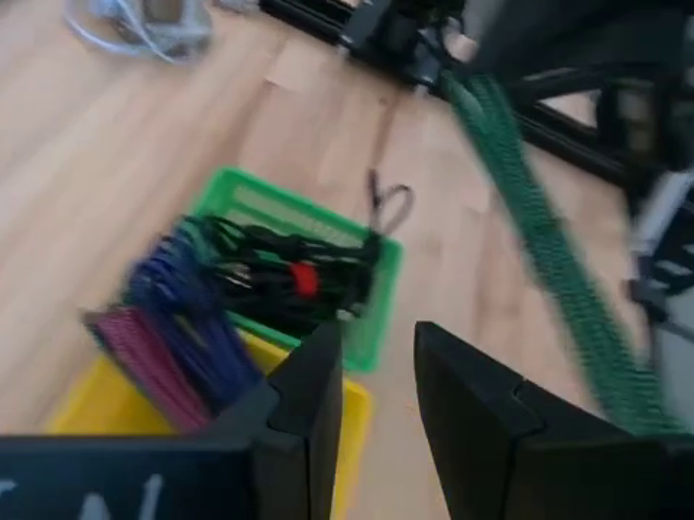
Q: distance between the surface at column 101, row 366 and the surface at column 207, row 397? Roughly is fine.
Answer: Close to 6 centimeters.
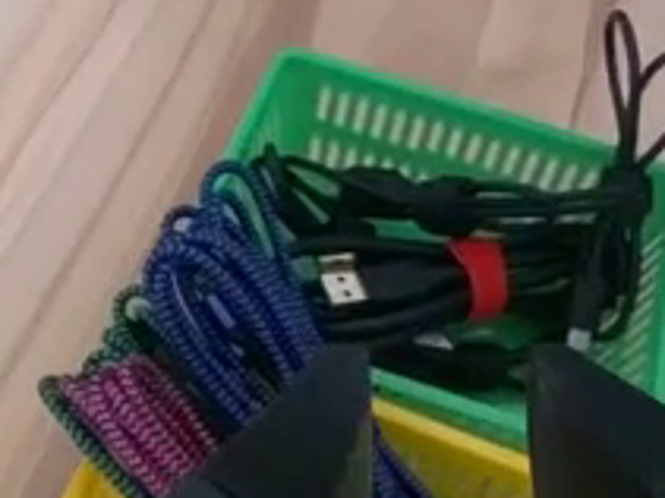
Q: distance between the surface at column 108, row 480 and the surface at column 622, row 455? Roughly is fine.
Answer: Close to 20 centimeters.
